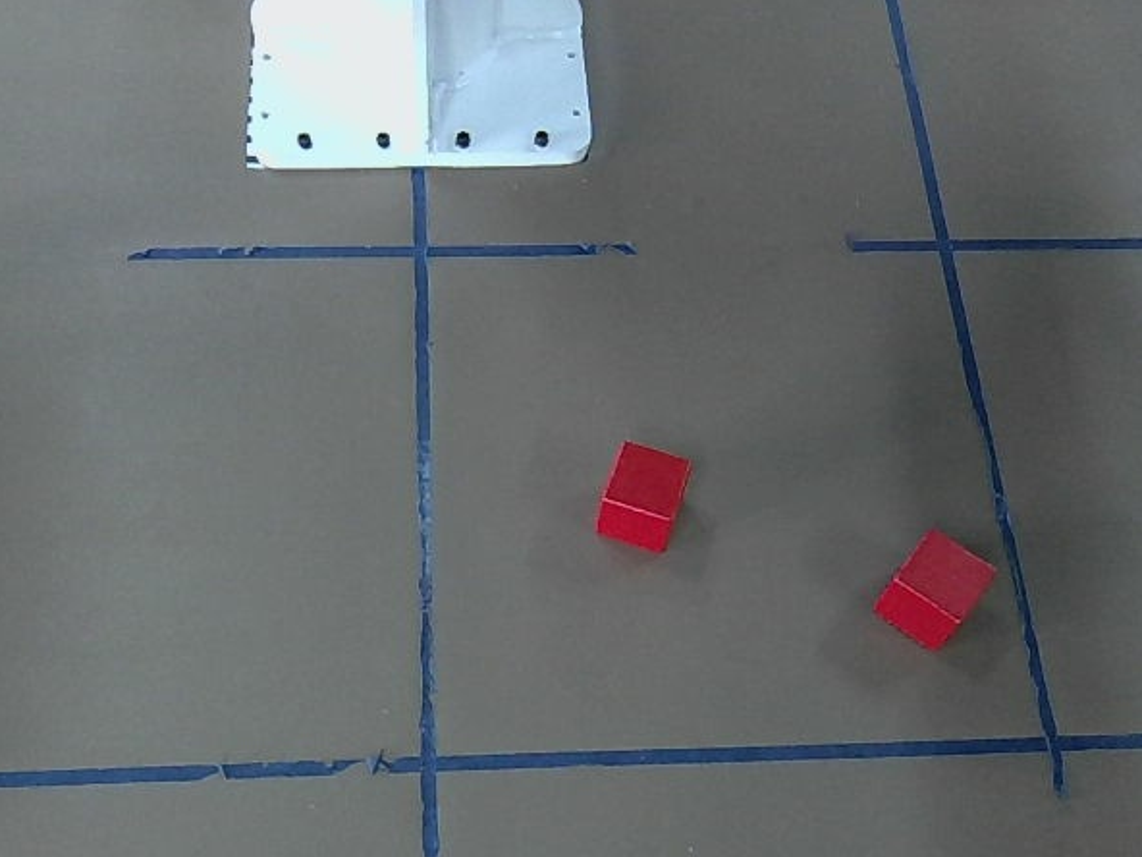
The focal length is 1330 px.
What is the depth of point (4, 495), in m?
0.900
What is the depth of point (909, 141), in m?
1.061
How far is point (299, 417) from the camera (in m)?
0.935
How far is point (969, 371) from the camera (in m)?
0.974
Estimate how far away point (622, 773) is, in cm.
84.0
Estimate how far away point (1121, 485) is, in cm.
93.9
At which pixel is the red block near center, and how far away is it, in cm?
(643, 498), 86.3 cm
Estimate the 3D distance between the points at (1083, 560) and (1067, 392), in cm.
13.7
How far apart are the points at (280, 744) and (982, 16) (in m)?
0.847
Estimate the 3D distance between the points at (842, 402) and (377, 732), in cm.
41.1
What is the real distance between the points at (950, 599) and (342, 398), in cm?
43.4
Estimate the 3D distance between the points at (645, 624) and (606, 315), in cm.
24.9
